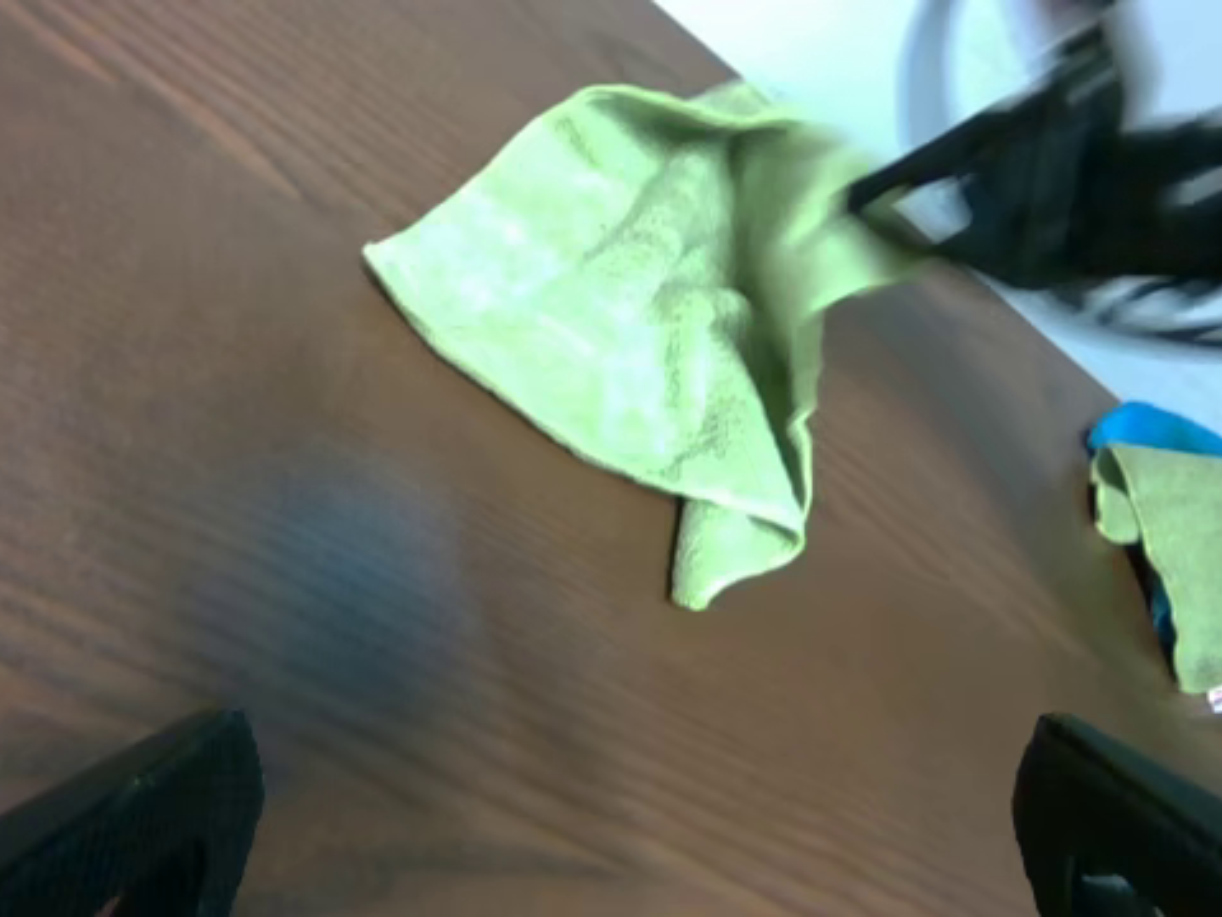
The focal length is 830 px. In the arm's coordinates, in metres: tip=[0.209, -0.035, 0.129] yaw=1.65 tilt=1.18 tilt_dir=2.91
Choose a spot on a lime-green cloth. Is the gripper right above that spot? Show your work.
Lime-green cloth: at (619, 278)
Spot straight below the gripper: (252, 894)
Error right in the picture ≈ 0.086 m
Error up in the picture ≈ 0.244 m
Picture right, in the arm's axes = (cos(yaw), sin(yaw)) = (cos(1.65), sin(1.65)) = (-0.079, 0.997)
Picture up, in the arm's axes = (-sin(yaw), cos(yaw)) = (-0.997, -0.079)
Move = error right × picture right + error up × picture up = 0.086 × (-0.079, 0.997) + 0.244 × (-0.997, -0.079) = (-0.250, 0.066) m
New position = tip + move = (0.209, -0.035) + (-0.250, 0.066) = (-0.041, 0.031) m
Distance to move = √((-0.250)² + 0.066²) = 0.259 m
Lined up (within 0.02 m)? 0.259 ≥ 0.02, so no
